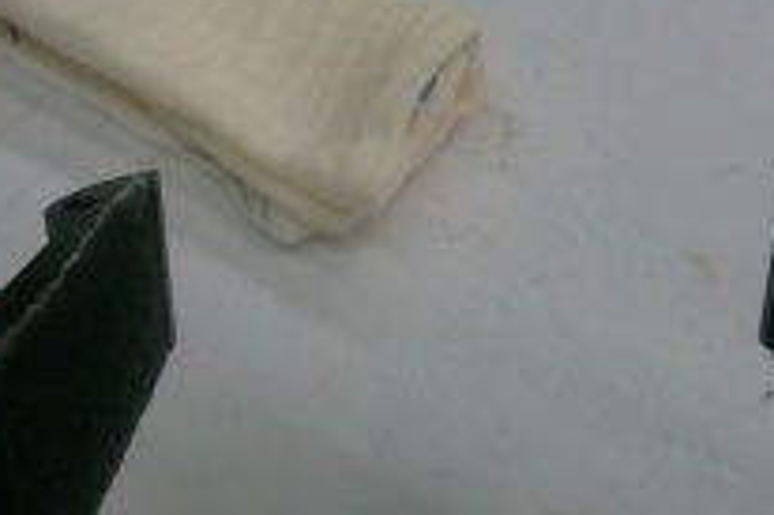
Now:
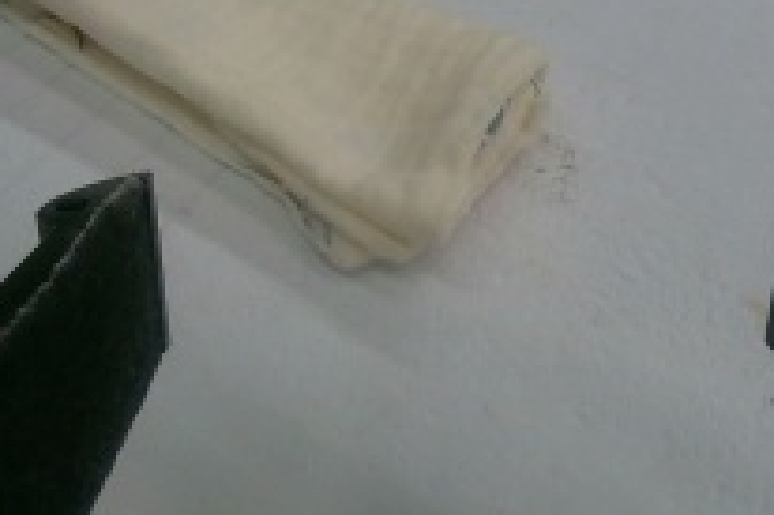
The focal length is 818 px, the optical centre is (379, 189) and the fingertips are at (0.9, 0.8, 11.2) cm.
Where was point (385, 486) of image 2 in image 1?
[329, 454]
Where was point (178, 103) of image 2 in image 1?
[115, 91]
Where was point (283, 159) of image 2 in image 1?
[218, 138]
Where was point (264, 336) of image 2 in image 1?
[204, 314]
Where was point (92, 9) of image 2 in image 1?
out of view
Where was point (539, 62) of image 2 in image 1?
[470, 29]
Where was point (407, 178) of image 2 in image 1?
[341, 149]
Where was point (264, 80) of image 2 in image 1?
[198, 62]
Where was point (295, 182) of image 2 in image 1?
[231, 160]
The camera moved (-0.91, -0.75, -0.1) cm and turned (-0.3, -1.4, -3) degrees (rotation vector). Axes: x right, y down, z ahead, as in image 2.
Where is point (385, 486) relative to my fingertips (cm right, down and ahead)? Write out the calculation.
In image 1: (329, 454)
Lens distortion: small
Without the rotation = (329, 454) rotated by (0.3, 1.4, 3) degrees = (335, 446)
Shift in x = 335 - 385 = -50 px
Pixels from centre = 335 - 379 = -44 px
Depth = (focal length * move right - pixels from centre * move ahead) / shift = (818 * (-0.91) - (-44) * (-0.1)) / (-50) = (-744.38 - 4.4) / (-50) = -748.78 / (-50) = 15.0 cm
Right of the camera = (x - centre x) * depth / focal length = (385 - 379) * 15.0 / 818 = 0.1 cm
Down from the camera = (y - centre y) * depth / focal length = (486 - 189) * 15.0 / 818 = 5.4 cm
Offset = (right, down, depth) - fingertips = (0.1, 5.4, 15.0) - (0.9, 0.8, 11.2) = (-0.8, 4.6, 3.8) cm
Would closing now pinch that exact spot? no
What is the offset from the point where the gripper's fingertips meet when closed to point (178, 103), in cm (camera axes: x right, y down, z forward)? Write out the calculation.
In image 1: (115, 91)
Lens distortion: small
Without the rotation = (115, 91) rotated by (0.3, 1.4, 3) degrees = (142, 74)
Shift in x = 142 - 178 = -36 px
Pixels from centre = 142 - 379 = -237 px
Depth = (focal length * move right - pixels from centre * move ahead) / shift = (818 * (-0.91) - (-237) * (-0.1)) / (-36) = (-744.38 - 23.7) / (-36) = -768.08 / (-36) = 21.3 cm
Right of the camera = (x - centre x) * depth / focal length = (178 - 379) * 21.3 / 818 = -5.2 cm
Down from the camera = (y - centre y) * depth / focal length = (103 - 189) * 21.3 / 818 = -2.2 cm
Offset = (right, down, depth) - fingertips = (-5.2, -2.2, 21.3) - (0.9, 0.8, 11.2) = (-6.1, -3.0, 10.1) cm
Would closing now pinch that exact spot? no
